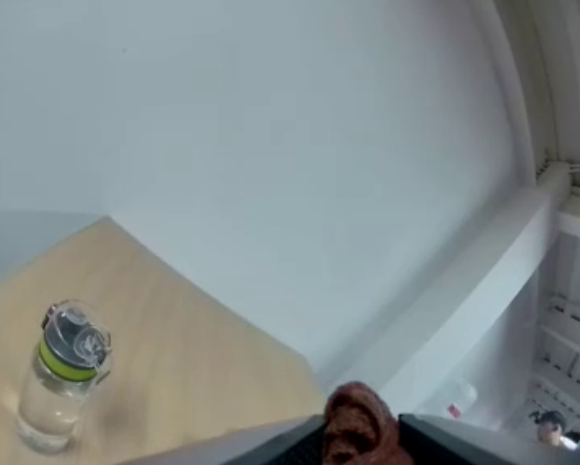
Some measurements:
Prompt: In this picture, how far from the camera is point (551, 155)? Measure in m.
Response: It's 1.110 m away.

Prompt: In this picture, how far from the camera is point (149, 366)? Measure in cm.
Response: The camera is 39.6 cm from point (149, 366).

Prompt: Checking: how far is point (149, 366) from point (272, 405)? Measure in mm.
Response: Close to 339 mm.

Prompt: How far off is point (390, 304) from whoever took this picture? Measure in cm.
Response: Somewhere near 113.5 cm.

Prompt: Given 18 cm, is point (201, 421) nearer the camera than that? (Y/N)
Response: N

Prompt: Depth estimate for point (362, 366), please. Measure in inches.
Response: It's roughly 43.5 in from the lens.

